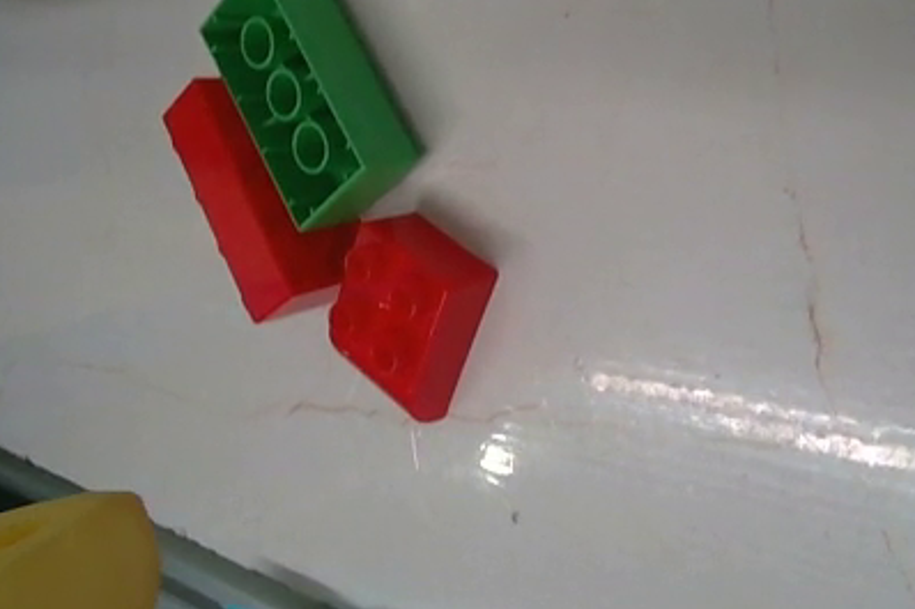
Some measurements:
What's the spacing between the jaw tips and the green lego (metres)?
0.168
